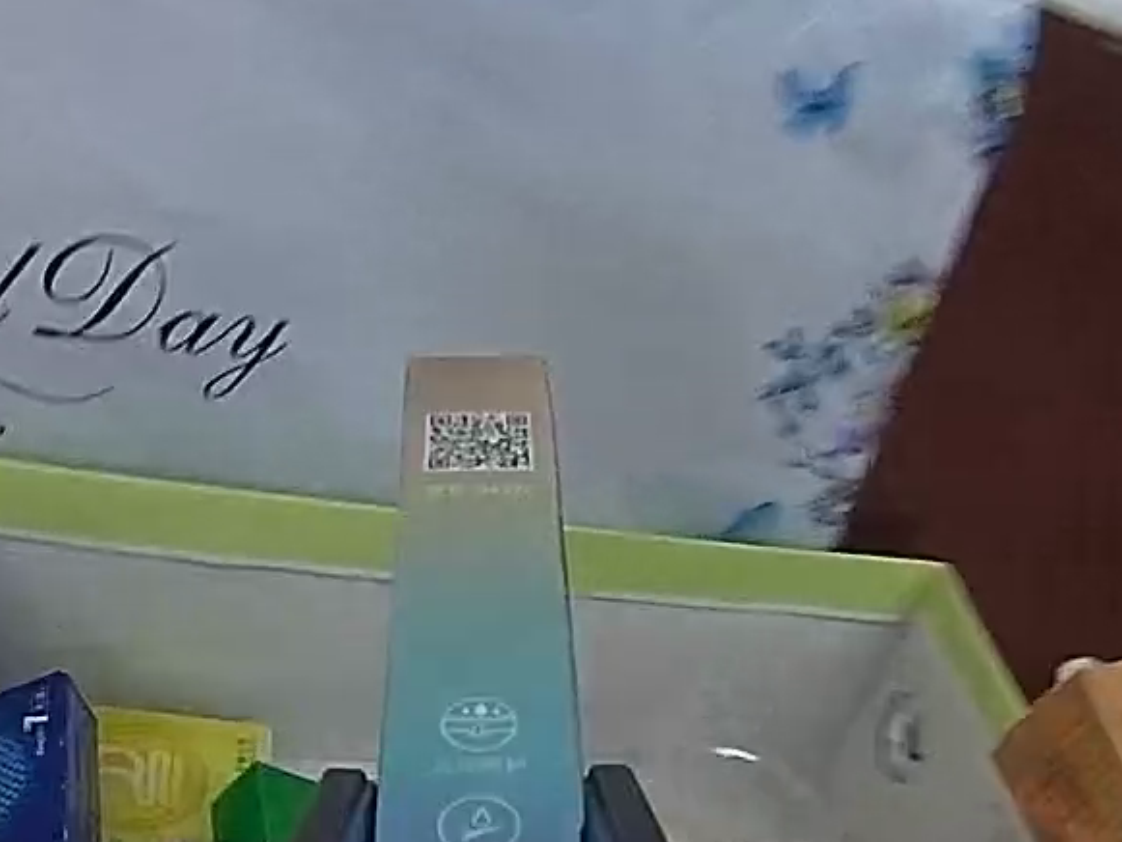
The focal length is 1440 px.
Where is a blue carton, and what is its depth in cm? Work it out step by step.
Position in the image: (474, 715)
Opposite edges: (379, 778), (580, 778)
Size in the image = 580 - 379 = 201 px
Real size ≈ 1.9 cm
Distance from the camera = focal length · real size / size in the image = 1440 · 1.9 / 201 = 13.6 cm
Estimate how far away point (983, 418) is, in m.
0.360
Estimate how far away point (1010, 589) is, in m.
0.395
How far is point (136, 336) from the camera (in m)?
0.308
